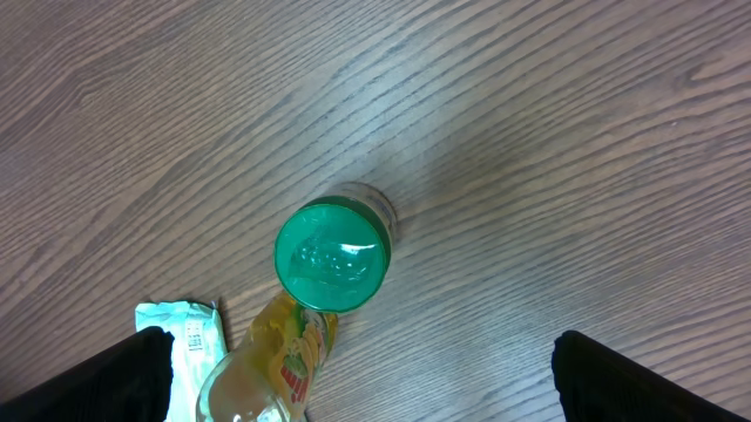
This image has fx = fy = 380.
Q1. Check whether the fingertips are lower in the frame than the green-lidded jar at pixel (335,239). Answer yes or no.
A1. Yes.

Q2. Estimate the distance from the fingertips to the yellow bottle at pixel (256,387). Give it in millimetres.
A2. Close to 147 mm.

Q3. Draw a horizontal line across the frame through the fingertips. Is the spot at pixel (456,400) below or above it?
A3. In the frame, the spot at pixel (456,400) is below the fingertips.

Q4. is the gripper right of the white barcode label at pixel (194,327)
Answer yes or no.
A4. yes

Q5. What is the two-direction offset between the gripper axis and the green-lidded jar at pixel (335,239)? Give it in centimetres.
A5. Aligning the claw with the green-lidded jar at pixel (335,239) in the tool frame takes 2.1 cm left and 3.2 cm down.

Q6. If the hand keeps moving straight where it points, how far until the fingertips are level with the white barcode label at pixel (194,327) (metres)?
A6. 0.167 m along the approach axis.

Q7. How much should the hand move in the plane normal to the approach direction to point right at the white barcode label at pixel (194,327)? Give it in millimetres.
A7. It's 145 mm left and 144 mm down in the gripper's frame.

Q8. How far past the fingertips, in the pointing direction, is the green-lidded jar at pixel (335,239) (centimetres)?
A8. Around 11.3 cm forward.

